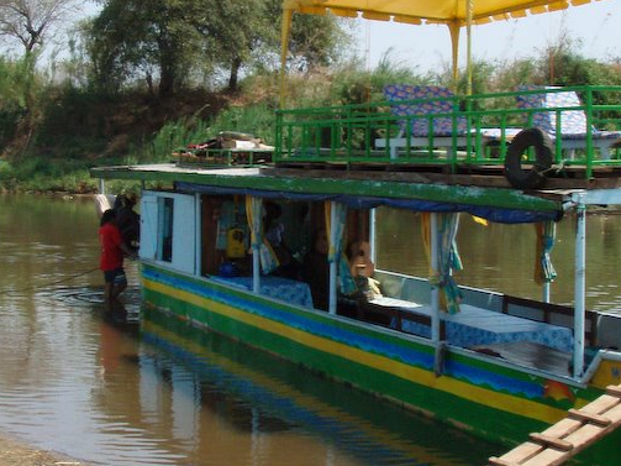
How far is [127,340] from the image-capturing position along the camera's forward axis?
15.1 meters

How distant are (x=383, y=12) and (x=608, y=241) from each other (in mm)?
13757

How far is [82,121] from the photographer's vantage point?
51214 mm

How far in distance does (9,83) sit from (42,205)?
1687 centimetres

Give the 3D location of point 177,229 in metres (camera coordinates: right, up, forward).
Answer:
(-2.08, 0.06, 15.90)

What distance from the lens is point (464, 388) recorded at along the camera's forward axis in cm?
977

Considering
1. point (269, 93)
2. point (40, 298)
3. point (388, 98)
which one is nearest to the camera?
point (388, 98)

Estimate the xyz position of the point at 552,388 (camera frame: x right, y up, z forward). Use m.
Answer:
(2.02, -1.30, 8.64)

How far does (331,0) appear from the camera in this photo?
12986 mm

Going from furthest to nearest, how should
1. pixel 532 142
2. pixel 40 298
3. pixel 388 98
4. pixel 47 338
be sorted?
pixel 40 298
pixel 47 338
pixel 388 98
pixel 532 142

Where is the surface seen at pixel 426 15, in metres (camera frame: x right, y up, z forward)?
(1.58, 2.97, 14.04)

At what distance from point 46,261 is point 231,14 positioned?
82.1 feet

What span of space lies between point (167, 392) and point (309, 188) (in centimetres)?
294

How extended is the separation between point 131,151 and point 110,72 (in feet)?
16.5

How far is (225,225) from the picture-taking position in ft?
50.2

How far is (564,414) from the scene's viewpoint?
8.52 meters

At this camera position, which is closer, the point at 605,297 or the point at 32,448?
the point at 32,448

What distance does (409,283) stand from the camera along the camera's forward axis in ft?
45.0

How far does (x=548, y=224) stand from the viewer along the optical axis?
32.7ft

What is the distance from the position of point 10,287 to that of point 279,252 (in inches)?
292

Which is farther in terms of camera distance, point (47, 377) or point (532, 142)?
point (47, 377)

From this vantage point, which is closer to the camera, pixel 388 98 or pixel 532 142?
pixel 532 142

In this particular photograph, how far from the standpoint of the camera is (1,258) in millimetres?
23485
